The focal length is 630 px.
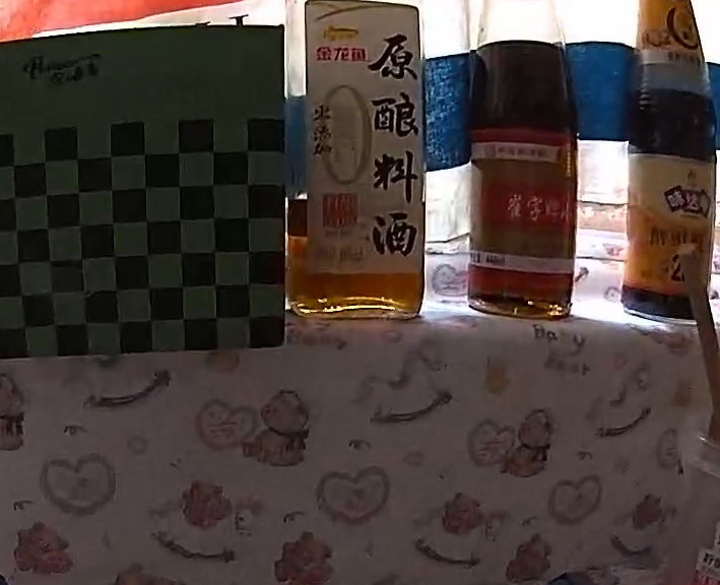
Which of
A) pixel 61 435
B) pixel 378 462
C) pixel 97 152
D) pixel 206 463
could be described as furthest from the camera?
pixel 378 462

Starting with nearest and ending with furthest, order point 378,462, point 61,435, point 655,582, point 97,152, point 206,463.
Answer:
point 97,152
point 61,435
point 206,463
point 378,462
point 655,582

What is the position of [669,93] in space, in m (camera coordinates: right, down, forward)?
(0.191, -0.126, 0.336)

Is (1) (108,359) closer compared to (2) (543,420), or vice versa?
(1) (108,359)

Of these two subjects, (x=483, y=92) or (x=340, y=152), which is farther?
(x=483, y=92)

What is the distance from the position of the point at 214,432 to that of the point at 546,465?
17.7 centimetres

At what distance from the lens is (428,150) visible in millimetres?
348

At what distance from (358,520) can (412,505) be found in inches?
1.13

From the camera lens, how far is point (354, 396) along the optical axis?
0.287 meters

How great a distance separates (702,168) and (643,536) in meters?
0.228

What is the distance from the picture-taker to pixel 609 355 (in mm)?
318

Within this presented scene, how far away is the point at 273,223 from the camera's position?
24.5 centimetres

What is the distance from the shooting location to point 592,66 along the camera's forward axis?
36.3cm

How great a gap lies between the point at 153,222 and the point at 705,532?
0.300 m

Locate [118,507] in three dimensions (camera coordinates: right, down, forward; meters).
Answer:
(-0.113, 0.099, 0.264)

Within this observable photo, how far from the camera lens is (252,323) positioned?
249 mm

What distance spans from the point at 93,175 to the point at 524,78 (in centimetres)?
23.0

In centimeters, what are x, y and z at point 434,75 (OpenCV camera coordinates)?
(4.4, -12.3, 33.8)

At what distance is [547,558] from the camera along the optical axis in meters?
0.327

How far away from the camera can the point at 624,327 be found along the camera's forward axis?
327mm

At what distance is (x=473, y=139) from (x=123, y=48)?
0.653 ft

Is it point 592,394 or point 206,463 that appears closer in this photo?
point 206,463

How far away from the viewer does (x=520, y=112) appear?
32.5cm
